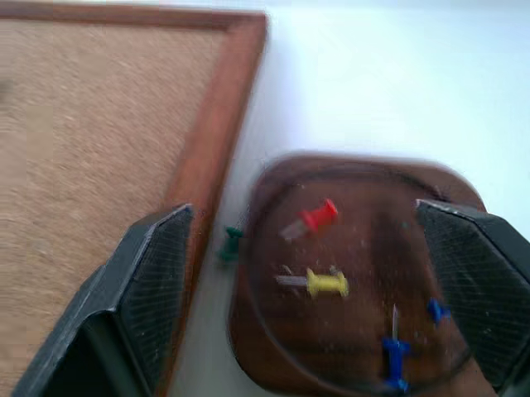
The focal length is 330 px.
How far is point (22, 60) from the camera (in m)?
0.182
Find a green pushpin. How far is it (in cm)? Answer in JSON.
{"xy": [228, 254], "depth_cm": 12.0}
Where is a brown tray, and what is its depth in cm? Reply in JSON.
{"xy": [299, 343], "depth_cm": 10.2}
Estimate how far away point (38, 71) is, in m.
0.177
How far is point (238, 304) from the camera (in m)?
0.108
